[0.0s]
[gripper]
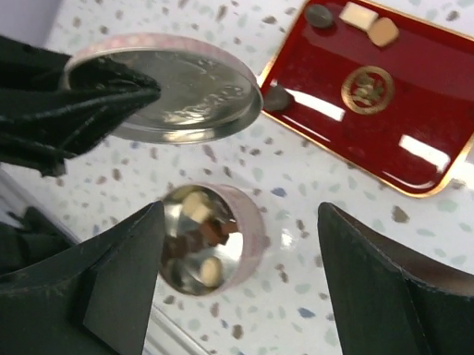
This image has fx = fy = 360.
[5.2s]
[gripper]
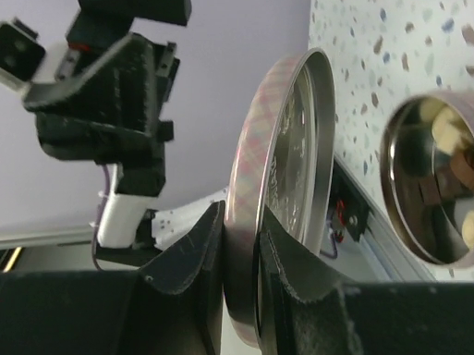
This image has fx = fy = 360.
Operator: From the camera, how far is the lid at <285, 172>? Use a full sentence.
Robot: Looking through the camera, the lid at <285, 172> is about 0.204 metres away.
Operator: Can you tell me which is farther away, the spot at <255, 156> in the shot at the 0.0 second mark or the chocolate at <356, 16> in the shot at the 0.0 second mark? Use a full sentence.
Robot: Out of the spot at <255, 156> in the shot at the 0.0 second mark and the chocolate at <356, 16> in the shot at the 0.0 second mark, the one further from the camera is the spot at <255, 156> in the shot at the 0.0 second mark.
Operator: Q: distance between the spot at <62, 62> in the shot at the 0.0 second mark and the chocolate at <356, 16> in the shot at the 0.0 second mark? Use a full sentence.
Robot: The spot at <62, 62> in the shot at the 0.0 second mark and the chocolate at <356, 16> in the shot at the 0.0 second mark are 0.319 metres apart.
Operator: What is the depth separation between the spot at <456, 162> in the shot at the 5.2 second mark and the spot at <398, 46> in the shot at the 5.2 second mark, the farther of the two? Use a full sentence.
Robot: Depth-wise, the spot at <398, 46> in the shot at the 5.2 second mark exceeds the spot at <456, 162> in the shot at the 5.2 second mark by 0.120 metres.
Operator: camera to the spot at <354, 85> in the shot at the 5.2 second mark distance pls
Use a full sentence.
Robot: Along the camera's viewing axis, the spot at <354, 85> in the shot at the 5.2 second mark is 0.520 metres out.
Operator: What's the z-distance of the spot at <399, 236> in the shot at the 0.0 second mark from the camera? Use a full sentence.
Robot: In camera coordinates, the spot at <399, 236> in the shot at the 0.0 second mark has a depth of 0.389 metres.
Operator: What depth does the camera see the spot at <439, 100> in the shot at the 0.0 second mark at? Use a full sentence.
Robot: The spot at <439, 100> in the shot at the 0.0 second mark sits 0.376 metres from the camera.
